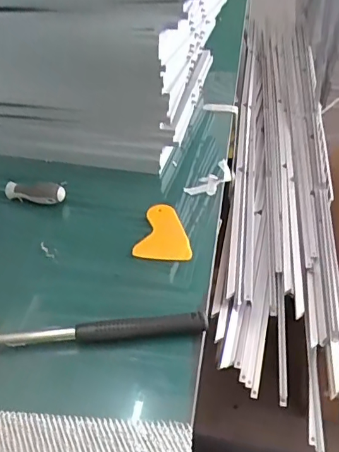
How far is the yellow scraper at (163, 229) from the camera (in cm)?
60.8
